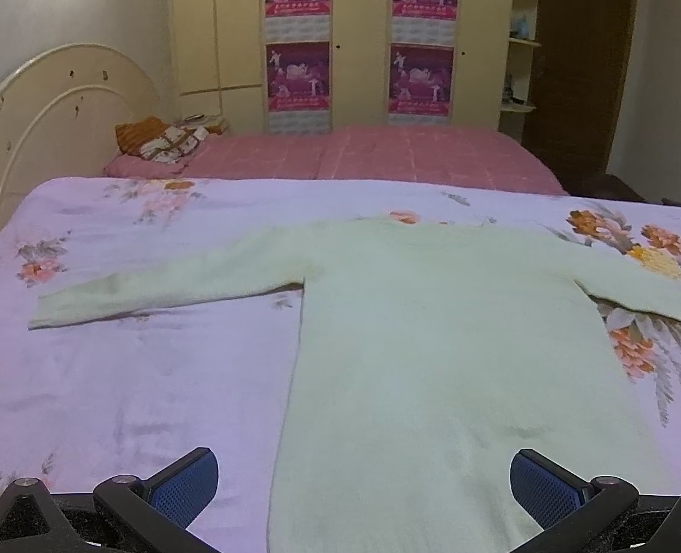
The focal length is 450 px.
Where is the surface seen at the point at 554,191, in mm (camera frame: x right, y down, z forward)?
(828, -358, 1603)

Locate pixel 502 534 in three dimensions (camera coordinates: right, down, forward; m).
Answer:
(0.121, 0.189, 0.277)

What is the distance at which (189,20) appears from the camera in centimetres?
239.7

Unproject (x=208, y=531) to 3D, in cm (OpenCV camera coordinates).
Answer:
(-10.3, 18.7, 28.7)

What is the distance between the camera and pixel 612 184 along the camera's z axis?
3.235 meters

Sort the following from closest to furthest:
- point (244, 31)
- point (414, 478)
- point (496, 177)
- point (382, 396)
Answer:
1. point (414, 478)
2. point (382, 396)
3. point (496, 177)
4. point (244, 31)

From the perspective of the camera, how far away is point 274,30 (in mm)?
2473

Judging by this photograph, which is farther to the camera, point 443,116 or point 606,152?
point 606,152

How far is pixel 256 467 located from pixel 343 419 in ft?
0.290

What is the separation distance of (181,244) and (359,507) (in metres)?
0.490

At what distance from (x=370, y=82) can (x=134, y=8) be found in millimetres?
1506

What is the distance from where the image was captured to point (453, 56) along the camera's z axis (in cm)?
254.9

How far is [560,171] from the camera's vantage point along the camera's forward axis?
325.0 centimetres

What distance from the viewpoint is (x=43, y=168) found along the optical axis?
134.0 centimetres

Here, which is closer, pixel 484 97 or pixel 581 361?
pixel 581 361

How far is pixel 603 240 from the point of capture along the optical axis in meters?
0.686

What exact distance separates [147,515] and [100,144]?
205.9 cm

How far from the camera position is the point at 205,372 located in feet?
1.419

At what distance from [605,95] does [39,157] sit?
374.3 centimetres

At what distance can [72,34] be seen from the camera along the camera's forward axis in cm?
145.2

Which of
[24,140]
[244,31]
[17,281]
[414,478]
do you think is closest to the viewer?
[414,478]

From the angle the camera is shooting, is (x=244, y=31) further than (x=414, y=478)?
Yes

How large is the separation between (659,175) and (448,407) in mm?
3415
